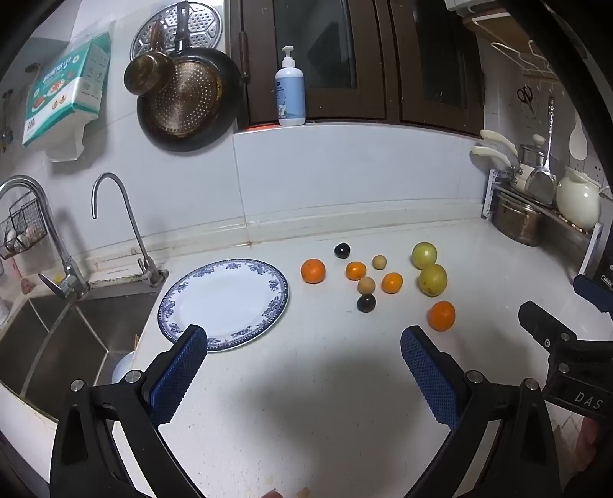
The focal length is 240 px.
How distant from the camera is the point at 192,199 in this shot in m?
0.46

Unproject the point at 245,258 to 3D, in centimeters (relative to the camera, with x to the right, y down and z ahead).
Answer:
(-11.2, -0.3, 44.4)

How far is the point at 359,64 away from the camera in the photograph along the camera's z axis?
1.341ft

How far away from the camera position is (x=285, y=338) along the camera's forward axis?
29.4cm

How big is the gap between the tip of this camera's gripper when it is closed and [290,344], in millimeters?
170

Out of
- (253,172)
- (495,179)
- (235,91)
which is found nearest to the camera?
(235,91)

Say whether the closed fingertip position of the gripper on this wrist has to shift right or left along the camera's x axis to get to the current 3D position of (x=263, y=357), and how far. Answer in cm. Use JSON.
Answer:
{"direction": "left", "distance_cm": 4.9}

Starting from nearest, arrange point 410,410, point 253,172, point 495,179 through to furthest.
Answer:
1. point 410,410
2. point 253,172
3. point 495,179

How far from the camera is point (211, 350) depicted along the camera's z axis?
0.26 meters

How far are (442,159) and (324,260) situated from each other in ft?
1.38

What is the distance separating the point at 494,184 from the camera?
1.652ft

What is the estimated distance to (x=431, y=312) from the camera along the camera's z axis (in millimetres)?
276

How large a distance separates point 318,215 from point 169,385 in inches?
19.39

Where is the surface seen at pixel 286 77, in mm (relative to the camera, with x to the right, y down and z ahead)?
(-34, -364, 365)

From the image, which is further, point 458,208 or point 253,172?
point 458,208

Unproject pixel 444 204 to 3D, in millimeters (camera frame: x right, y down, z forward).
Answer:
(393, -156, 561)

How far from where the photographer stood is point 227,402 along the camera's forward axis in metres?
0.21

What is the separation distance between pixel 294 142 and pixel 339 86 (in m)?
0.20

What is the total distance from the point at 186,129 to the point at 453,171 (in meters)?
0.66

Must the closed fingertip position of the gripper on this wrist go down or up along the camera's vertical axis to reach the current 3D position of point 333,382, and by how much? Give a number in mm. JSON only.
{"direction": "down", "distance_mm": 99}

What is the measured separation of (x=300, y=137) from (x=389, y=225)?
0.30m

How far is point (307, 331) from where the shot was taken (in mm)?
302

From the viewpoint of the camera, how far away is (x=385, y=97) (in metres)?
0.46

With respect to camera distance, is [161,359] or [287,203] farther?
[287,203]

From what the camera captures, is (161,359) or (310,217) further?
(310,217)

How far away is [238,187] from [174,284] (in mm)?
237

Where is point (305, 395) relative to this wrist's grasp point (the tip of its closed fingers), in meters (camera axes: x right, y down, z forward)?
(0.003, 0.109, 0.090)
